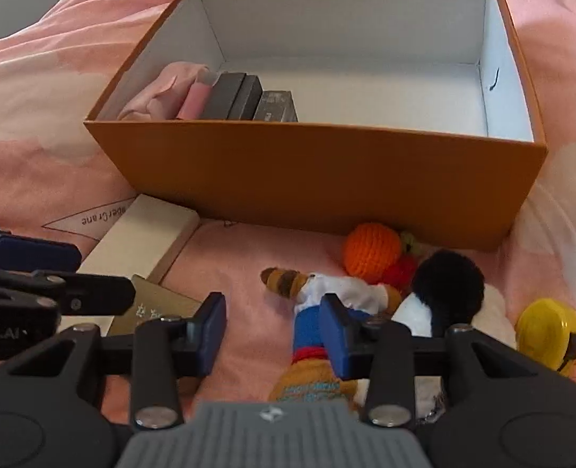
Guess how far the spot at [267, 238] is from the lens.

29.9 centimeters

Pick the farther one: the spot at [418, 3] or the spot at [412, 256].

the spot at [418, 3]

what's the gap in depth from the spot at [441, 35] to the spot at [329, 69]

5.3 centimeters

Could you estimate how far the spot at [574, 34] is from the camera?

25.3 centimeters

What's the distance between the spot at [329, 69] and the spot at [441, 35]?

12.4 centimeters

